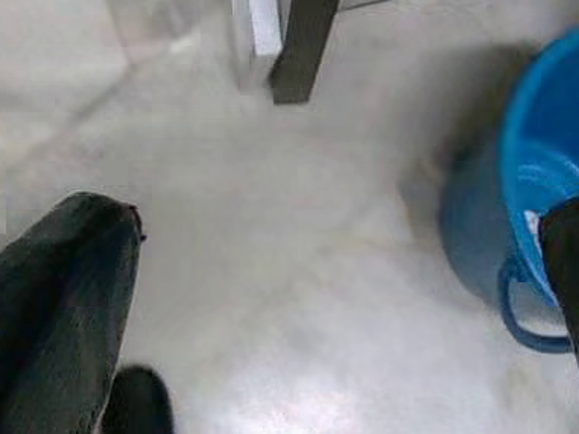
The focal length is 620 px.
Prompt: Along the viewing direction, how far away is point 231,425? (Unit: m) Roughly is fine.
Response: 0.64 meters

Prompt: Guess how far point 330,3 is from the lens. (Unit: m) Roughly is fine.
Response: 0.46 meters

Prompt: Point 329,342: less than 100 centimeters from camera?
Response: Yes

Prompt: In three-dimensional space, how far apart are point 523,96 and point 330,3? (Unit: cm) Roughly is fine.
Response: 16 centimeters

